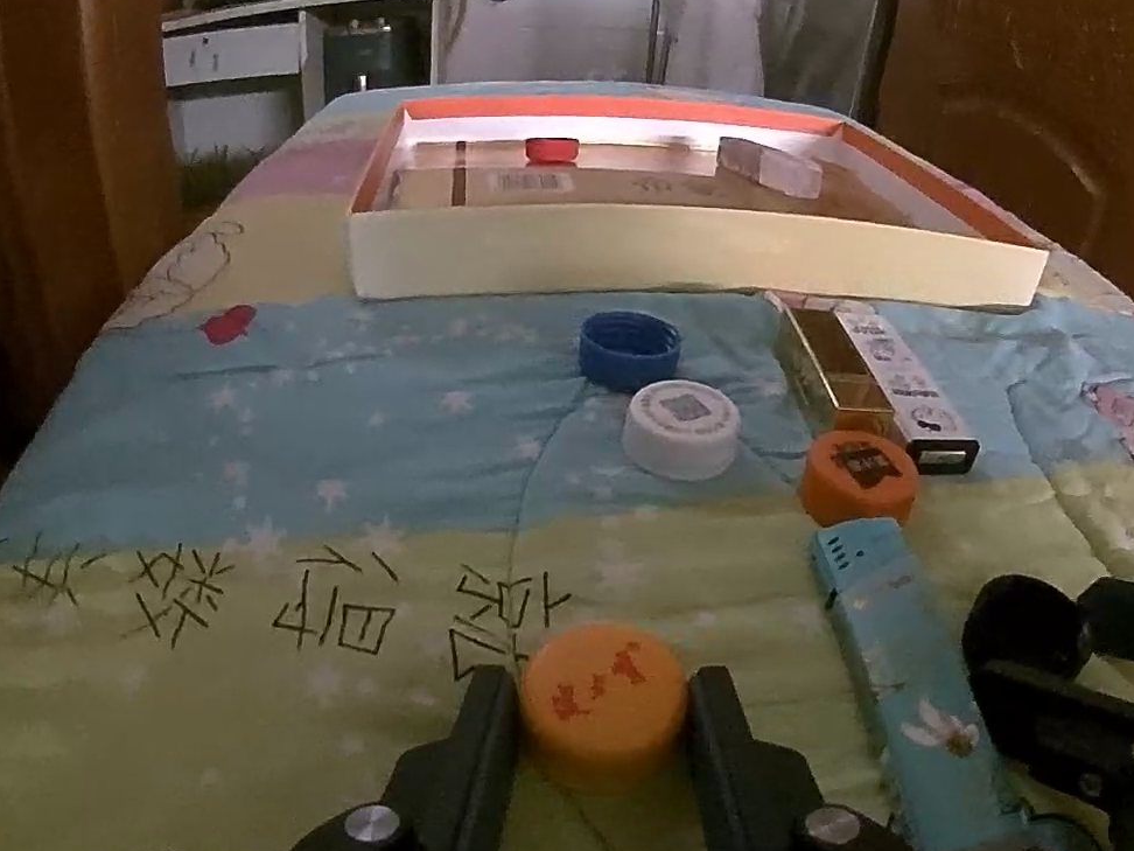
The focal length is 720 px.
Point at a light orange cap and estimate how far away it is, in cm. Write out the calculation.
Position in the image: (601, 719)
Edges: (522, 707), (686, 700)
Apparent size = √((686 − 522)² + (707 − 700)²) = 164 px
Physical size ≈ 2.7 cm
Depth = focal length × physical size ÷ apparent size = 720 × 2.7 ÷ 164 = 11.9 cm
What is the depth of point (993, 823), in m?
0.103
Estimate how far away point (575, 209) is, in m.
0.228
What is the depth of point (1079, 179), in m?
0.635
